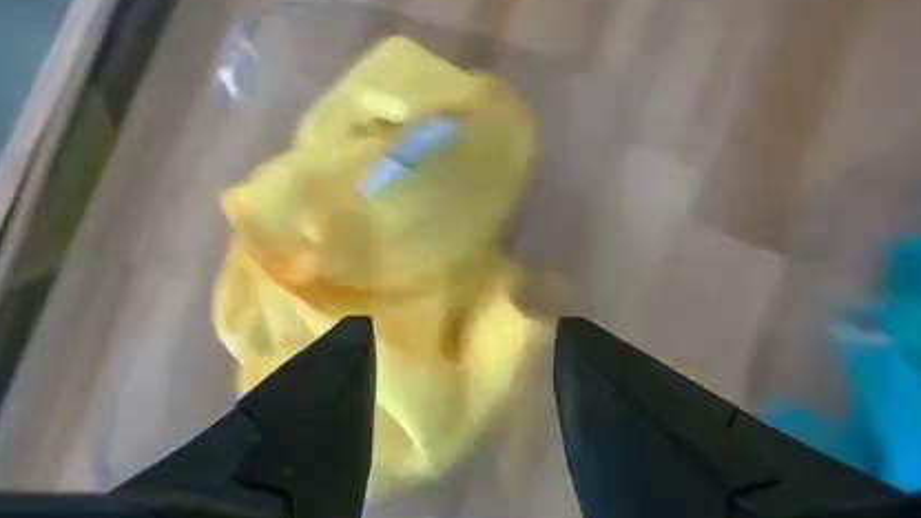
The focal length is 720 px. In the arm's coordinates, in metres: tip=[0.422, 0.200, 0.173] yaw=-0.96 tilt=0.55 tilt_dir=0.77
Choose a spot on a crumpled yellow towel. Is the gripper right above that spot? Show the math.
Crumpled yellow towel: pixel (377, 244)
Spot straight below the gripper: (478, 363)
Offset right in the picture ~ -0.030 m
Offset up in the picture ~ 0.036 m
Picture right, in the arm's axes = (cos(yaw), sin(yaw)) = (cos(-0.96), sin(-0.96)) = (0.574, -0.819)
Picture up, in the arm's axes = (-sin(yaw), cos(yaw)) = (0.819, 0.574)
Move = offset right * picture right + offset up * picture up = -0.030 * (0.574, -0.819) + 0.036 * (0.819, 0.574) = (0.012, 0.045) m
New position = tip + move = (0.422, 0.200) + (0.012, 0.045) = (0.434, 0.245) m
Length of the move = sqrt(0.012**2 + 0.045**2) = 0.047 m
Lined up (within 0.02 m)? 0.047 >= 0.02, so no
